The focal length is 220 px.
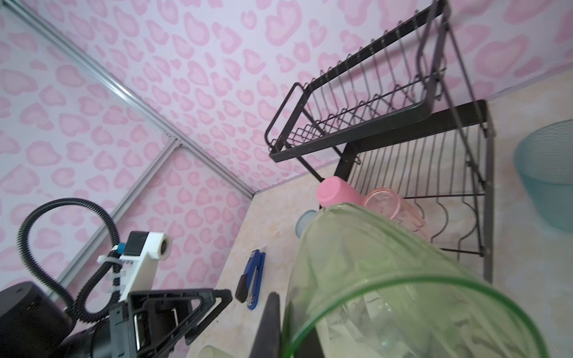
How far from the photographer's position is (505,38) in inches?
15.41

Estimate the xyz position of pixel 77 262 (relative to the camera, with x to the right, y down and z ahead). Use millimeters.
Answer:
(-573, 215, 582)

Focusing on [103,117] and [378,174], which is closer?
[378,174]

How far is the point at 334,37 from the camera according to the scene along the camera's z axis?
0.477 meters

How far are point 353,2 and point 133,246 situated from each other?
1.767ft

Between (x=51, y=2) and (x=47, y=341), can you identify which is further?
(x=51, y=2)

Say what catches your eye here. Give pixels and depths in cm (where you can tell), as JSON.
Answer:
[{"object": "blue stapler", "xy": [254, 278], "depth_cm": 60.9}, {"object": "clear green cup", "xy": [395, 281]}]

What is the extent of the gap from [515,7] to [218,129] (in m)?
0.776

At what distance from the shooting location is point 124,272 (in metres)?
0.263

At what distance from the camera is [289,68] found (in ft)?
1.834

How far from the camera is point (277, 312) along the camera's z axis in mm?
78

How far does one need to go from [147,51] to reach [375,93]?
0.669 meters

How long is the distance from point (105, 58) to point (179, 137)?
31.2 cm

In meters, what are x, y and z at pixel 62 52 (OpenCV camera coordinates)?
(-0.724, -0.382, 0.697)

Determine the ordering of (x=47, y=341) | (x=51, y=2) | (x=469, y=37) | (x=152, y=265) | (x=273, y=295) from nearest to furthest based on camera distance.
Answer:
(x=273, y=295)
(x=47, y=341)
(x=152, y=265)
(x=469, y=37)
(x=51, y=2)

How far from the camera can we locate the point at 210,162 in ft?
3.073

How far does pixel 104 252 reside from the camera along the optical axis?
25.39 inches

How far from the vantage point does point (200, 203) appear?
2.925 feet
